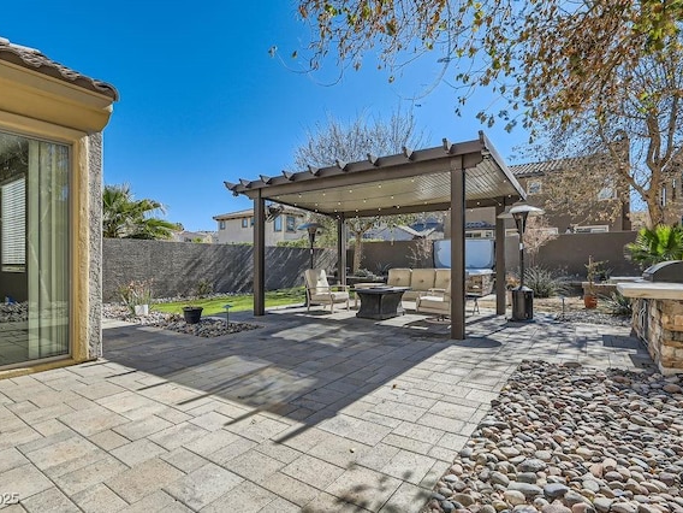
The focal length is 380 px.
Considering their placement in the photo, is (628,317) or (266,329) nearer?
(266,329)

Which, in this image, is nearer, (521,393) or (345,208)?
(521,393)

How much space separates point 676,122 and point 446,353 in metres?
9.04

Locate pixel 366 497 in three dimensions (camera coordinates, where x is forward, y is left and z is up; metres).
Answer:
(2.06, -0.13, -1.31)

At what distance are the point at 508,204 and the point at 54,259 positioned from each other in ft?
31.5

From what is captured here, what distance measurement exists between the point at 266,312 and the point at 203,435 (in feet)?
22.0

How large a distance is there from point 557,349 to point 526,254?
11.3 m

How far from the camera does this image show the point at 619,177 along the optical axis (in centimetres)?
1086

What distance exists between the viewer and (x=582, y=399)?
3592 mm

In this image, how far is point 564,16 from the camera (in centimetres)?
310

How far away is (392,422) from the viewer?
121 inches

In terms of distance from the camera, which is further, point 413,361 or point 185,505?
point 413,361

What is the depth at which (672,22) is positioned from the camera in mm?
2518

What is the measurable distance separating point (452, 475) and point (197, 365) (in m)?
3.43

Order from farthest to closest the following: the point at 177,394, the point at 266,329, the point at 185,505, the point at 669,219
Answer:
the point at 669,219, the point at 266,329, the point at 177,394, the point at 185,505

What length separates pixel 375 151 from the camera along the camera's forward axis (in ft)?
51.9

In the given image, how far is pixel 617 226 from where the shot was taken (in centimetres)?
1872

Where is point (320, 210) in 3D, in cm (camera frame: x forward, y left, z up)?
(1169, 67, 144)

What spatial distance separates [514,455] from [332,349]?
3.34 metres

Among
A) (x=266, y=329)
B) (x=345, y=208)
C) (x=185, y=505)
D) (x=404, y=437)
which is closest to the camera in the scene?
(x=185, y=505)

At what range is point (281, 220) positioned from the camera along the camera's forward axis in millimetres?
30172

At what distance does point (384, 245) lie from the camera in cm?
1882

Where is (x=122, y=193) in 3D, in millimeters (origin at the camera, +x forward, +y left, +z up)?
(11875, 7003, 2011)
